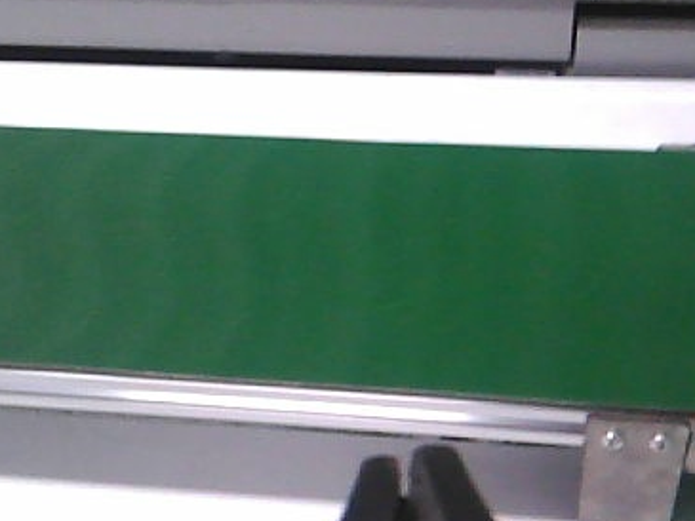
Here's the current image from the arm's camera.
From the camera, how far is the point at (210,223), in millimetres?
394
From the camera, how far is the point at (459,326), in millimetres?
339
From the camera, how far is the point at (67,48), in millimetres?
652
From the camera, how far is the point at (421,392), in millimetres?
319
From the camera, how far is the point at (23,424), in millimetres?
415
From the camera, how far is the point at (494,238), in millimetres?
373
